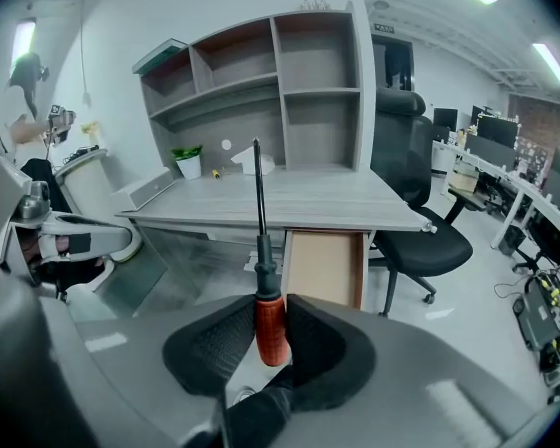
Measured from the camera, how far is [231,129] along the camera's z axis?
0.608 meters

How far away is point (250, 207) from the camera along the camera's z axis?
0.362 metres

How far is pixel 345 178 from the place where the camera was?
46.3 cm

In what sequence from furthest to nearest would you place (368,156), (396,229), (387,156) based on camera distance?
(387,156) → (368,156) → (396,229)

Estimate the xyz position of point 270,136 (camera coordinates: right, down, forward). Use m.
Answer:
(-0.039, -0.378, 0.602)

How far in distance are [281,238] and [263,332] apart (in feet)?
0.942

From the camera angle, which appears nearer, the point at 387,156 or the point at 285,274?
the point at 285,274

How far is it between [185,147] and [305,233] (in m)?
0.771

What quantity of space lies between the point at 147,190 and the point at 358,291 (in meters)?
0.779

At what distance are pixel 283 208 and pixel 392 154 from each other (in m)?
0.860

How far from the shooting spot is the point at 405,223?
25.9 cm

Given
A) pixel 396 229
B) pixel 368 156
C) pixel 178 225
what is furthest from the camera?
pixel 368 156

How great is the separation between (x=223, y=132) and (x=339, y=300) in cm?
79.4

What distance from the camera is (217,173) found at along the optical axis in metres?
0.591

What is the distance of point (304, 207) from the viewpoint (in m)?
0.338

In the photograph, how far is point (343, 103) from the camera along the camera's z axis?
0.474 metres

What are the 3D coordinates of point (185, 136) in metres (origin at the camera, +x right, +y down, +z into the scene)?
(-0.491, -0.460, 0.648)

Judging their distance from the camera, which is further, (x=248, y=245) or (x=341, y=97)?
(x=248, y=245)

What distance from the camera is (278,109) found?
533mm

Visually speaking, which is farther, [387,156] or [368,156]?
[387,156]

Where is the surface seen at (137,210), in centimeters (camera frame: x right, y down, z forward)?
(-51.9, -4.8, 42.7)

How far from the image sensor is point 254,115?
56.0 cm

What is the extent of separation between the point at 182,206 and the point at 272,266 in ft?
1.407
